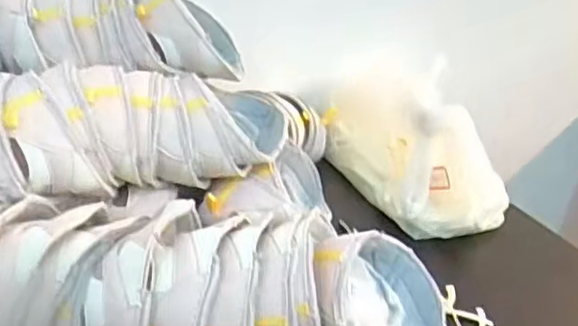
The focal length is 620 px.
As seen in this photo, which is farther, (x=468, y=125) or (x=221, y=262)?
(x=468, y=125)

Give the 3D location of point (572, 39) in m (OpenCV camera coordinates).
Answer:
(0.554, -0.241, 1.203)

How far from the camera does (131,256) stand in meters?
0.420

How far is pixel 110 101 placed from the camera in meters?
0.486

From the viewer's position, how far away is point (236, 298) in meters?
0.429

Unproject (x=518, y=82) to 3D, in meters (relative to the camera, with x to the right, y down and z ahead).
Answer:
(0.489, -0.171, 1.316)

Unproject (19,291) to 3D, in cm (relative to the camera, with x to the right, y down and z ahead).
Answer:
(-17.7, 8.4, 40.6)

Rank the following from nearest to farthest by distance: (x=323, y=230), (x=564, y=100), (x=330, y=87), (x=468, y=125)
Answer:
(x=323, y=230) → (x=468, y=125) → (x=330, y=87) → (x=564, y=100)

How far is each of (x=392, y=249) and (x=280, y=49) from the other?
43.7 cm

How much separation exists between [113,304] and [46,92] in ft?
0.565

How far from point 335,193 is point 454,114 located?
171 millimetres

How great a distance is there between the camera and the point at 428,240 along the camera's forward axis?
0.669 meters

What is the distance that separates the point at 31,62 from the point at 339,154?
38.6cm

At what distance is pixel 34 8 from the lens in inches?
20.57

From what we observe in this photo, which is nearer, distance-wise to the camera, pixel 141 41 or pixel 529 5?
pixel 141 41

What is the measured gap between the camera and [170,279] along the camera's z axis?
0.424 metres

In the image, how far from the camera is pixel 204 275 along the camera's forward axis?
0.425m

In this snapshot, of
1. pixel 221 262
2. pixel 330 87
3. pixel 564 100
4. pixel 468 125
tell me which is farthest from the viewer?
pixel 564 100

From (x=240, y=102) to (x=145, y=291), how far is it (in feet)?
0.883

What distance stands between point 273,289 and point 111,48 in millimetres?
264

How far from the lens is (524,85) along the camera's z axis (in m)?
1.307

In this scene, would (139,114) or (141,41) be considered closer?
(139,114)

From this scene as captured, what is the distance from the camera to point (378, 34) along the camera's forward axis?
907mm
